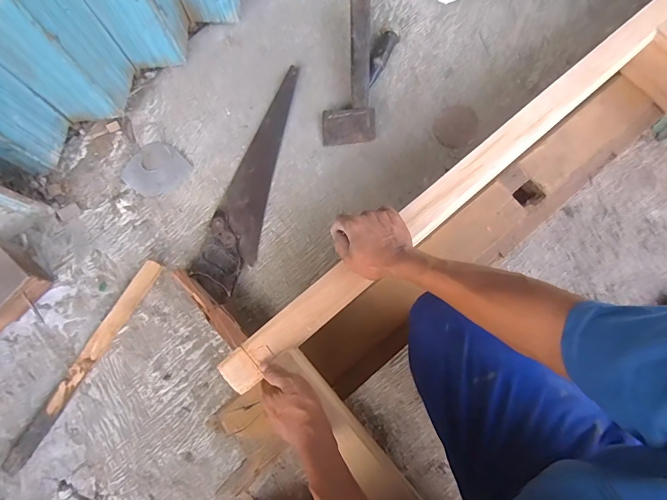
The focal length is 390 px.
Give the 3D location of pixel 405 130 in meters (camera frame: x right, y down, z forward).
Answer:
(0.151, -0.251, 0.828)

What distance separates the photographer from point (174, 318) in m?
0.780

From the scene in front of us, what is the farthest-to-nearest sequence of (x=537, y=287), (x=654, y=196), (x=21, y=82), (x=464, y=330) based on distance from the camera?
(x=654, y=196), (x=21, y=82), (x=464, y=330), (x=537, y=287)

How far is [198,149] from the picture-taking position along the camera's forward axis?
2.677 feet

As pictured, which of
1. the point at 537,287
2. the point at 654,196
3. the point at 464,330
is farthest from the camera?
the point at 654,196

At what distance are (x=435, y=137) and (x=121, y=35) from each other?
2.133ft

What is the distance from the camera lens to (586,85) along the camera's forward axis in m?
0.659

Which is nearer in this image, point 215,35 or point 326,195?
point 326,195

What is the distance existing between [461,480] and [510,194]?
0.486m

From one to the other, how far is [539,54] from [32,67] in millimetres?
989

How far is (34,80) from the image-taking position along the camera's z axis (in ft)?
2.315

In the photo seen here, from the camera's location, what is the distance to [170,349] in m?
0.771

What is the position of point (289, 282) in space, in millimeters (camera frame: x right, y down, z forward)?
(-85, 65, 769)

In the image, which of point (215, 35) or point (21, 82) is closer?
point (21, 82)

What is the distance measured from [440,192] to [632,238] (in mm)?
467

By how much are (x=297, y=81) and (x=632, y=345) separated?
0.761m

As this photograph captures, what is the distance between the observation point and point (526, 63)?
2.802ft

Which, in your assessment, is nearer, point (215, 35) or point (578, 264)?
point (578, 264)

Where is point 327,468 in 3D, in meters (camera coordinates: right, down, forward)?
(-0.006, 0.247, 0.443)

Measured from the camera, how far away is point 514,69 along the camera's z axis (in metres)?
0.850

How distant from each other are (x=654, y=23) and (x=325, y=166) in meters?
0.629

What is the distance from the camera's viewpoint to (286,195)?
796mm

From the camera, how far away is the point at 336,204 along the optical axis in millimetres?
793
